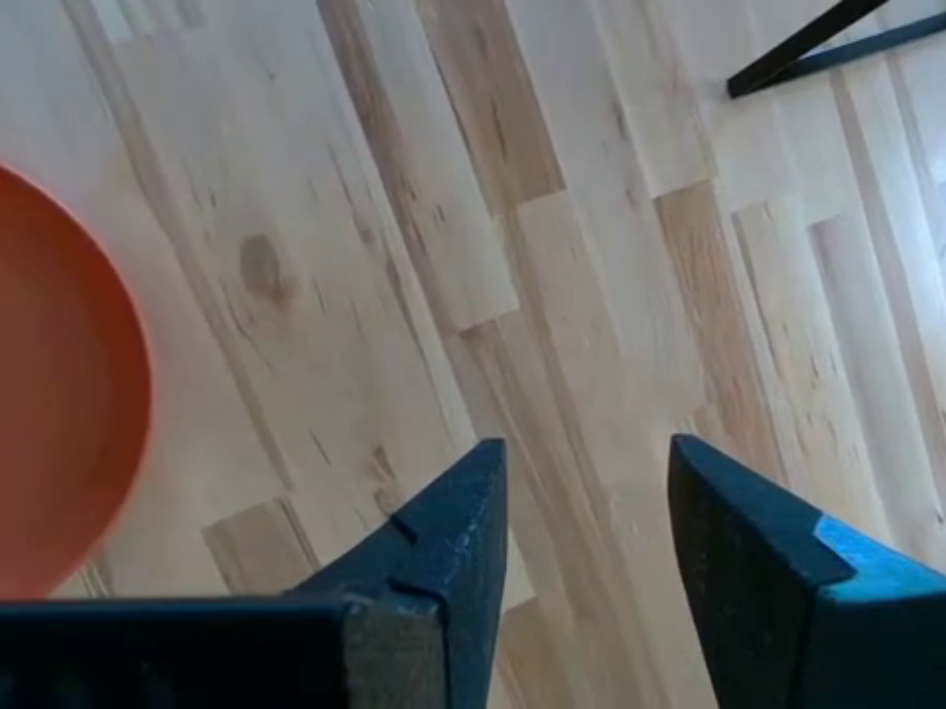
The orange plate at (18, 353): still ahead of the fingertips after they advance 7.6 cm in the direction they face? yes
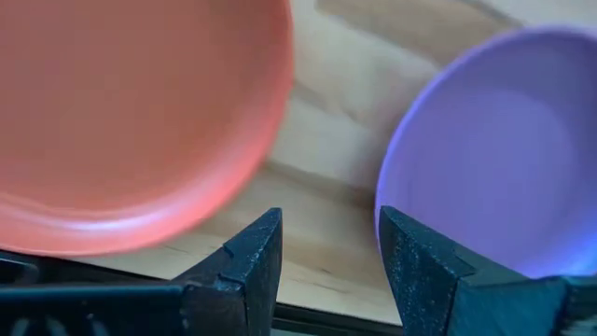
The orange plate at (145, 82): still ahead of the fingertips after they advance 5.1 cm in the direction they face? yes
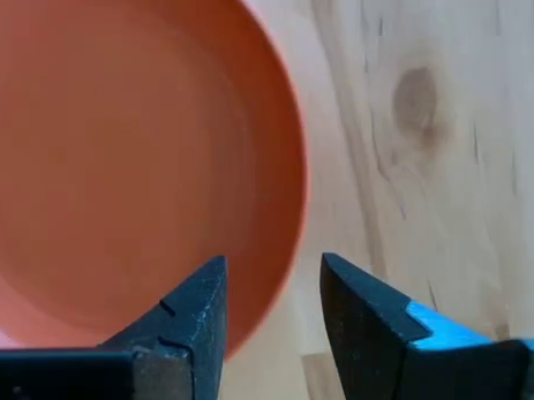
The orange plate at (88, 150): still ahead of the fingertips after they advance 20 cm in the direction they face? no
